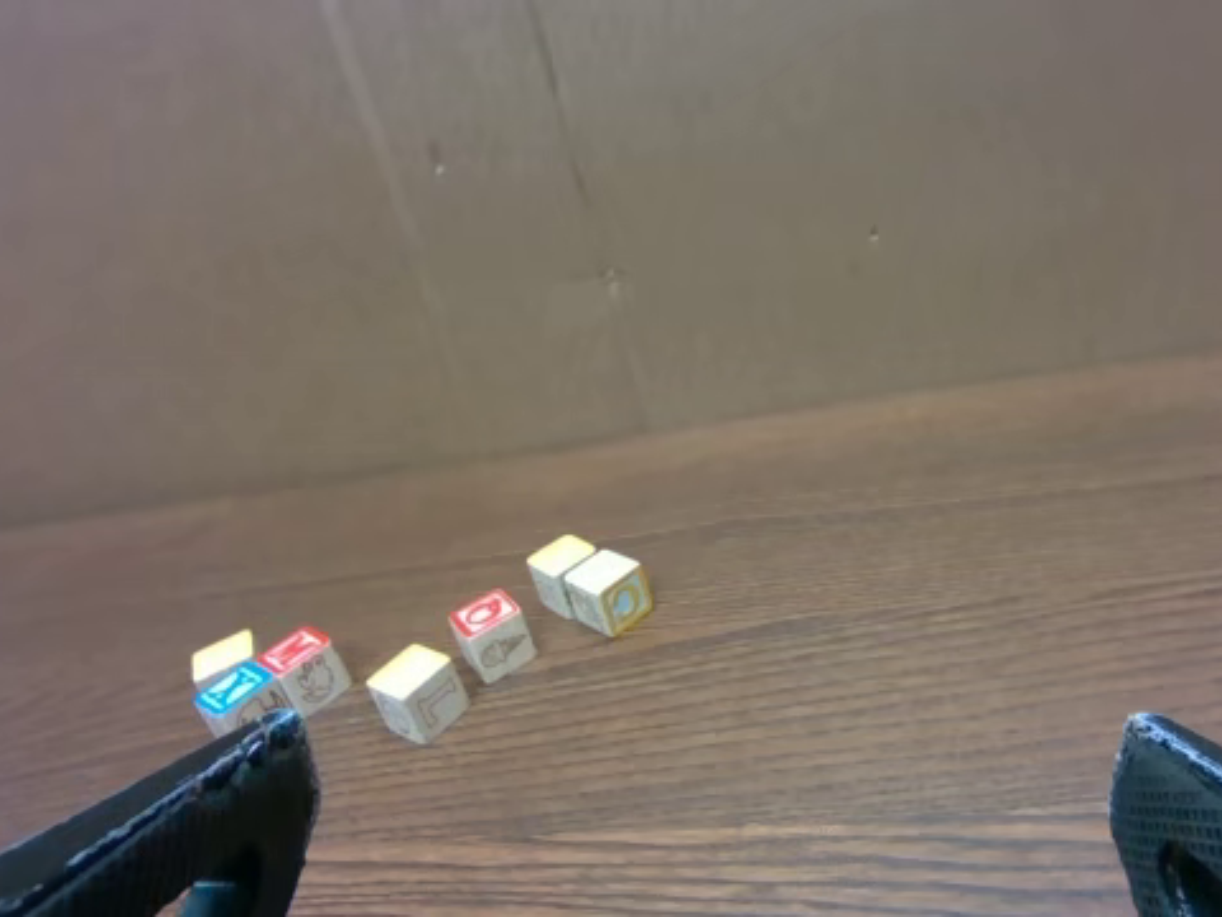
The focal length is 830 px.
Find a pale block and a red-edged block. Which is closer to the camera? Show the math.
Pale block: at (418, 691), depth ≈ 37.7 cm
Red-edged block: at (304, 663), depth ≈ 41.7 cm
Comparison: 37.7 < 41.7
Closer: pale block
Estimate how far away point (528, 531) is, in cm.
55.6
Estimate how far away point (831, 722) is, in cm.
34.4
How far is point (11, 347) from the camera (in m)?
0.718
